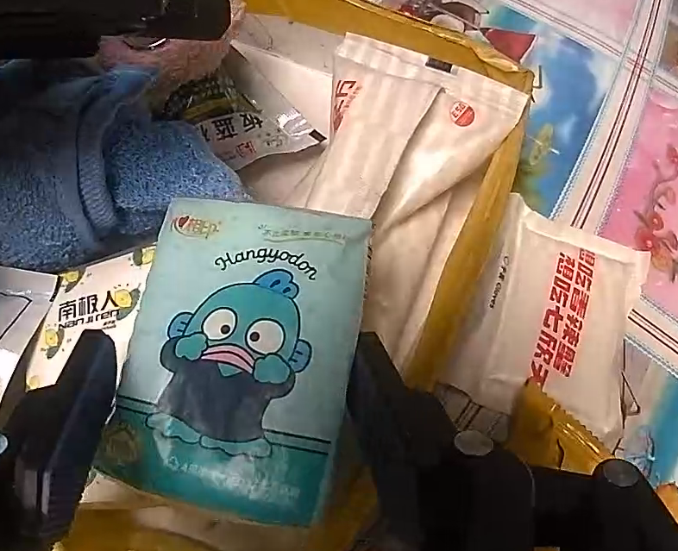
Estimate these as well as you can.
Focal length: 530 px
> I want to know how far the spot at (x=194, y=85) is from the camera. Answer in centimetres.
18
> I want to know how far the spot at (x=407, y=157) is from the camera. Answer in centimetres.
17
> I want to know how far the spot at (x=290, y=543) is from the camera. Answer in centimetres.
14
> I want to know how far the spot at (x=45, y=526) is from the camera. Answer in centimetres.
6
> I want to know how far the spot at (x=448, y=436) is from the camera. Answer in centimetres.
9
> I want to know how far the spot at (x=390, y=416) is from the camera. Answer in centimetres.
10
